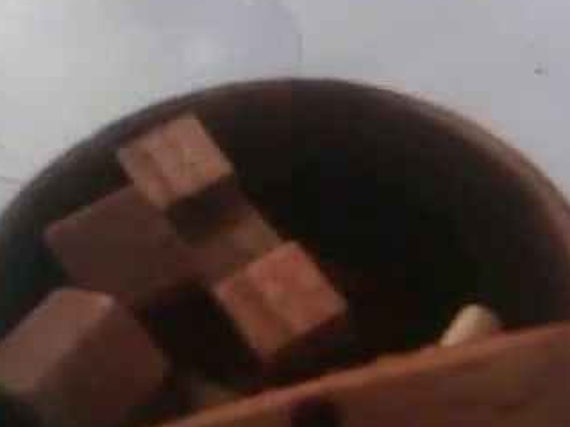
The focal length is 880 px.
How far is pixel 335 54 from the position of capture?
0.228 metres

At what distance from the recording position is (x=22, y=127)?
8.52 inches

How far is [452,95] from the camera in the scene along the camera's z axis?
0.706 ft

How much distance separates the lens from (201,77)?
22.4 cm

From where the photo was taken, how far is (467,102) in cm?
21.4

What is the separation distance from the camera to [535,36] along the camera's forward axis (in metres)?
0.229

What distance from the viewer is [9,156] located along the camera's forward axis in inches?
8.31
